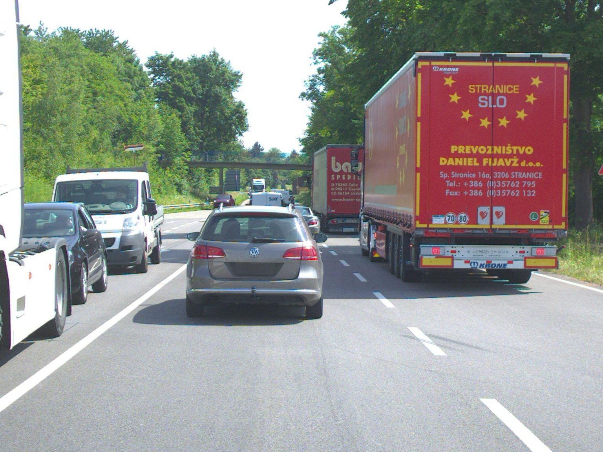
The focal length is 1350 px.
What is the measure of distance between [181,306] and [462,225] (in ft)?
17.2

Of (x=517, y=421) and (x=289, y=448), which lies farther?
(x=517, y=421)

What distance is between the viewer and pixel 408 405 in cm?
1027

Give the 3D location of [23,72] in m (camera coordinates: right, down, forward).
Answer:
(-2.49, -1.36, 12.05)

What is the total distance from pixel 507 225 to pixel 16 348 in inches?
467

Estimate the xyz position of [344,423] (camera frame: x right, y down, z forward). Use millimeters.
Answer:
(300, 1361, 9311)

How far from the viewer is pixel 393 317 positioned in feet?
59.2

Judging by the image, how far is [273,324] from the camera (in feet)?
54.1

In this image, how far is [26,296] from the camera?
11872mm

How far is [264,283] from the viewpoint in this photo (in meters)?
16.1

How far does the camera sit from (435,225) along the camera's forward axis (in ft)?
72.0

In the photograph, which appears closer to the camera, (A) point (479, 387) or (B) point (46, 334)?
(A) point (479, 387)

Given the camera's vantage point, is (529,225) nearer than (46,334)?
No

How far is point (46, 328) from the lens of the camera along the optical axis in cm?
1276

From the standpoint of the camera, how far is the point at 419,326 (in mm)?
16683

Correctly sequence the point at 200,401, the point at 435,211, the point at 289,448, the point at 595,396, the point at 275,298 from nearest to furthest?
the point at 289,448
the point at 200,401
the point at 595,396
the point at 275,298
the point at 435,211

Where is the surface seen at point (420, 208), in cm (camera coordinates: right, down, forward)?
(207, -29, 2338)

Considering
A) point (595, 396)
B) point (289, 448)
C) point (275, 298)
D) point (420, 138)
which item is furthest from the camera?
point (420, 138)

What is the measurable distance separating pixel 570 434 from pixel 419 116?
15.0 metres

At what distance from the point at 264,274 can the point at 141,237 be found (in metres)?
11.6

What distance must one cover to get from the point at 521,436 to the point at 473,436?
320mm

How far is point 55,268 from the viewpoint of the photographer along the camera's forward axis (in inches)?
526

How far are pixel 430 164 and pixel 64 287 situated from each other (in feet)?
29.2
